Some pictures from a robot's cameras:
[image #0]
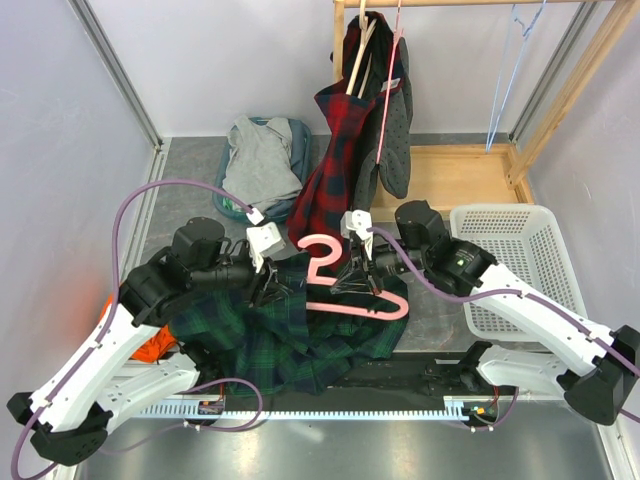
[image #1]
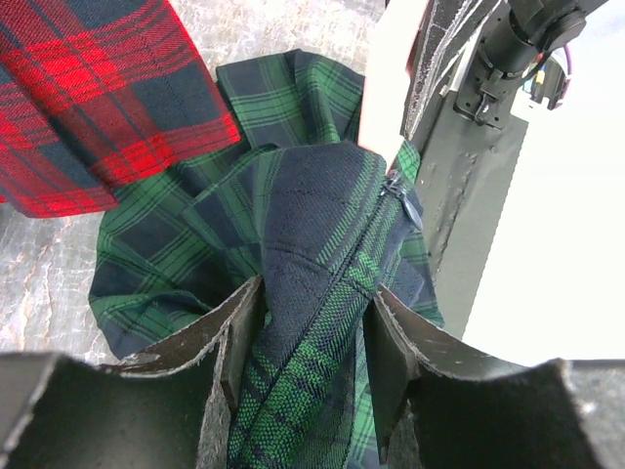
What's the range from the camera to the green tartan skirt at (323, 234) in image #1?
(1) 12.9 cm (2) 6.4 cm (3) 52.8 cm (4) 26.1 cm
(1)
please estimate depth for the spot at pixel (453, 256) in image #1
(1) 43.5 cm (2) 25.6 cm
(1)
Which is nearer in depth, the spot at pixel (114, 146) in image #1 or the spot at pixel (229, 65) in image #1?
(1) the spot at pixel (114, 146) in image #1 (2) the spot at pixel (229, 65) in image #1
(1)
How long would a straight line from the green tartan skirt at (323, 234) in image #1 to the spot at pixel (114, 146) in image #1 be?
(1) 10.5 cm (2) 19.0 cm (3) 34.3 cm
(2)
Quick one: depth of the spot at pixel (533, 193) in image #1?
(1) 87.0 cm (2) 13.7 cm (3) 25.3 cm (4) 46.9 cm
(4)
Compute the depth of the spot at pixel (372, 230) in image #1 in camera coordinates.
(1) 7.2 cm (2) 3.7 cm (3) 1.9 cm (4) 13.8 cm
(4)
